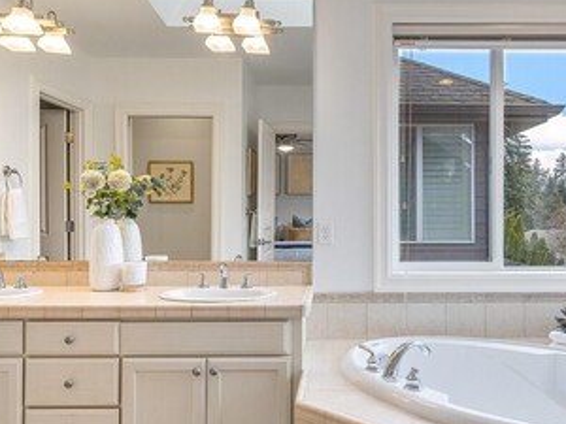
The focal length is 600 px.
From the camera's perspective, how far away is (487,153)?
293cm

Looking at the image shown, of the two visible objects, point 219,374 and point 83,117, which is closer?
point 219,374

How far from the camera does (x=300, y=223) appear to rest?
115 inches

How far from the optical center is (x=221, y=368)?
2.40 meters

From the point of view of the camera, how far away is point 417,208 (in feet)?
9.62

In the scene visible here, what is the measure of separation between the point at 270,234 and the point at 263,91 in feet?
2.30

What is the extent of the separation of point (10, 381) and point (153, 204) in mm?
993

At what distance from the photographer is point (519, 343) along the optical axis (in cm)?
262

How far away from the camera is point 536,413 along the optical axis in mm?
2452

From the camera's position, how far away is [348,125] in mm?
2837

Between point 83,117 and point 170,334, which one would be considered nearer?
point 170,334

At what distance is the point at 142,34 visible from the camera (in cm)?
298

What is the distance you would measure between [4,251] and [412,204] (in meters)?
2.02

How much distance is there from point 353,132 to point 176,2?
108cm

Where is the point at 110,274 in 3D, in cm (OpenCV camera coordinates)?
(-78, 29, 283)

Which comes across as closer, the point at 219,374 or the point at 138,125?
the point at 219,374

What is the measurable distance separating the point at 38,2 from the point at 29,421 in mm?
1936

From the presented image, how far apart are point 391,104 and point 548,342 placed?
1.33m

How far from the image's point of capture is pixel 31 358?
2460mm

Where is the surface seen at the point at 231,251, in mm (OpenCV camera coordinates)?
(-246, 195, 2971)

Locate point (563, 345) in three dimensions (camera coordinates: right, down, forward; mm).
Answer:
(1233, 588, 2524)
